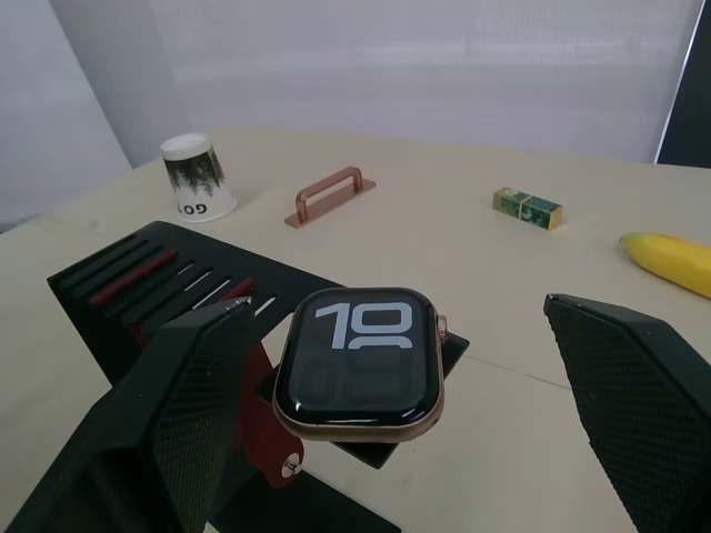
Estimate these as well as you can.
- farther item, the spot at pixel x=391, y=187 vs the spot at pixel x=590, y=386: the spot at pixel x=391, y=187
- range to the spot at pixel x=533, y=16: 65.1 cm
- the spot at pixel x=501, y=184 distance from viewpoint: 53.7 cm
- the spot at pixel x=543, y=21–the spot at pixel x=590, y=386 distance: 72.4 cm
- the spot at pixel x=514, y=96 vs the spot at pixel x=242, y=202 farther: the spot at pixel x=514, y=96
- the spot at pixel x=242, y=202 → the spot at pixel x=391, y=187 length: 19.9 cm
